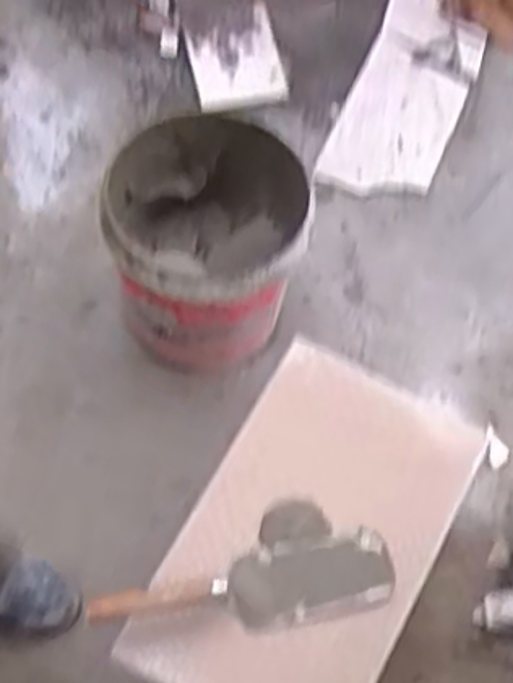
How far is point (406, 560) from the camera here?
112.4 cm

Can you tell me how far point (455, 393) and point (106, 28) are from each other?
3.527ft

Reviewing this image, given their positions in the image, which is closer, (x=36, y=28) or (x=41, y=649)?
(x=41, y=649)

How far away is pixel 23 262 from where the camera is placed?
69.04 inches

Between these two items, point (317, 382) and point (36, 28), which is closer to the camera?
point (317, 382)

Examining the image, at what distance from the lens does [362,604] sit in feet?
3.612

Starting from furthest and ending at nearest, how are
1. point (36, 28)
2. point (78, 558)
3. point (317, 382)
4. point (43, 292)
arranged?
point (36, 28) → point (43, 292) → point (78, 558) → point (317, 382)

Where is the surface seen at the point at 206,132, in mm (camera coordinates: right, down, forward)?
(-78, -325, 1489)

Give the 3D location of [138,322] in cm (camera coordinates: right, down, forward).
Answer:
(-20.5, -3.1, 161.5)

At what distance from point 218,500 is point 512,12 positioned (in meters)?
1.462

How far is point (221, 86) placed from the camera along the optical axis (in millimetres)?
1921

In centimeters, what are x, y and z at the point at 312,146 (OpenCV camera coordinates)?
(11.1, -38.3, 188.7)

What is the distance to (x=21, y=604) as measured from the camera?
53.39 inches

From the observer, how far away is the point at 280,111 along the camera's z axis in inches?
75.50

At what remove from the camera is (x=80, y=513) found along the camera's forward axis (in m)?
1.527

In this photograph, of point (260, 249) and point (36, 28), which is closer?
point (260, 249)

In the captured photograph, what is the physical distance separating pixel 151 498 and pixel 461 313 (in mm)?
669

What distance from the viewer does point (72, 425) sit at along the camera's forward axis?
1563 mm

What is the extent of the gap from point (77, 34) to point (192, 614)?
4.630ft

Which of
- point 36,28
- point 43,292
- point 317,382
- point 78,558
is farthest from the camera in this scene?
point 36,28

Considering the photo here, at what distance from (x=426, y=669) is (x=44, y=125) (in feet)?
4.023

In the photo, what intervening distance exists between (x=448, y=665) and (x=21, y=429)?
0.811 meters

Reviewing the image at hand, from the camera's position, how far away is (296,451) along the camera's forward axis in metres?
1.203
